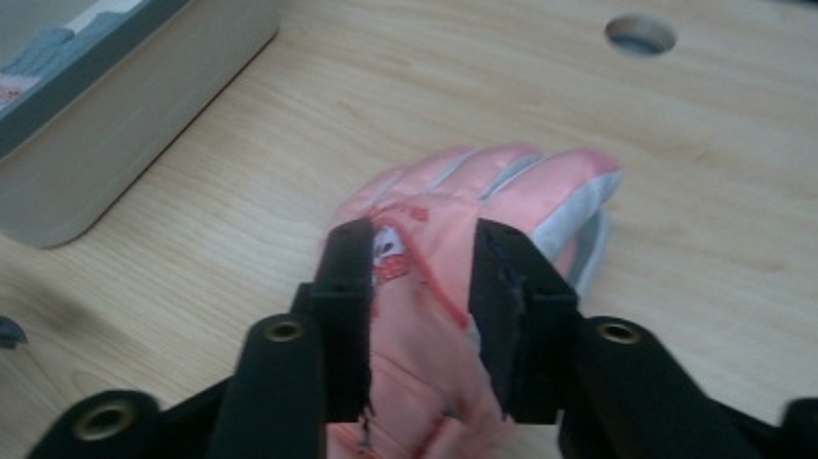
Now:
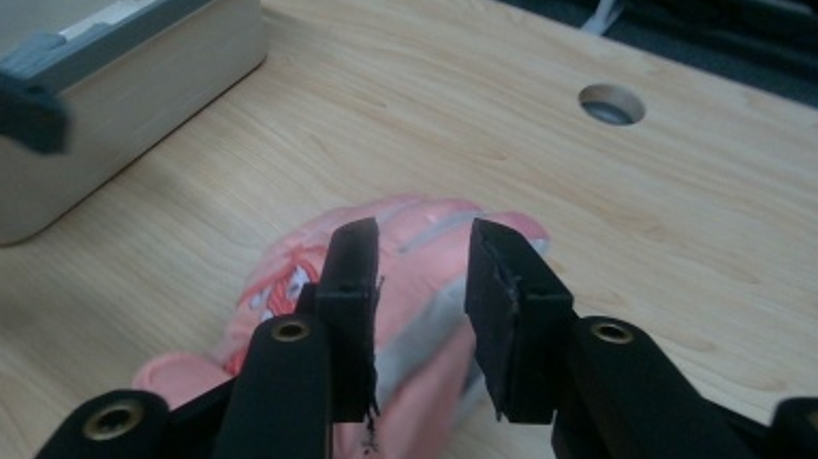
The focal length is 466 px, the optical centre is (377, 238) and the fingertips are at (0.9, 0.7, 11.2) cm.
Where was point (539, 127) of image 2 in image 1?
[569, 67]
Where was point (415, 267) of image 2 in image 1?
[501, 212]
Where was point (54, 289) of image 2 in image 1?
[112, 284]
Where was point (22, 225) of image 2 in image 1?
[67, 226]
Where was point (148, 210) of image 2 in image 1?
[190, 196]
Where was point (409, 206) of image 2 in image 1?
[472, 155]
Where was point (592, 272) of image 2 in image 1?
[647, 206]
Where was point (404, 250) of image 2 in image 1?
[485, 197]
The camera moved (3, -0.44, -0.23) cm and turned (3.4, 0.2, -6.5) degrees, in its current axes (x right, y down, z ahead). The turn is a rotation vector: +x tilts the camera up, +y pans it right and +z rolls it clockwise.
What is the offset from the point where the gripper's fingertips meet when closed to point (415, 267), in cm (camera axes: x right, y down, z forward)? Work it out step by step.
In image 1: (501, 212)
Lens distortion: small
Without the rotation = (501, 212) rotated by (-3.4, -0.2, 6.5) degrees = (500, 254)
Shift in x = 500 - 415 = 85 px
Pixels from centre = 500 - 377 = 123 px
Depth = (focal length * move right - pixels from centre * move ahead) / shift = (466 * 3 - 123 * (-0.23)) / 85 = (1398 - (-28.29)) / 85 = 1426.29 / 85 = 16.8 cm
Right of the camera = (x - centre x) * depth / focal length = (415 - 377) * 16.8 / 466 = 1.4 cm
Down from the camera = (y - centre y) * depth / focal length = (267 - 238) * 16.8 / 466 = 1.0 cm
From the fingertips = (right, down, depth) - fingertips = (1.4, 1.0, 16.8) - (0.9, 0.7, 11.2) = (0.5, 0.3, 5.6) cm
Between the fingers? no
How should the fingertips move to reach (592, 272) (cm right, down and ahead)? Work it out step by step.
In image 1: (647, 206)
Lens distortion: small
Without the rotation = (647, 206) rotated by (-3.4, -0.2, 6.5) degrees = (645, 264)
Shift in x = 645 - 592 = 53 px
Pixels from centre = 645 - 377 = 268 px
Depth = (focal length * move right - pixels from centre * move ahead) / shift = (466 * 3 - 268 * (-0.23)) / 53 = (1398 - (-61.64)) / 53 = 1459.64 / 53 = 27.5 cm
Right of the camera = (x - centre x) * depth / focal length = (592 - 377) * 27.5 / 466 = 12.7 cm
Down from the camera = (y - centre y) * depth / focal length = (272 - 238) * 27.5 / 466 = 2.0 cm
From the fingertips = (right, down, depth) - fingertips = (12.7, 2.0, 27.5) - (0.9, 0.7, 11.2) = (11.8, 1.3, 16.3) cm
Between the fingers? no
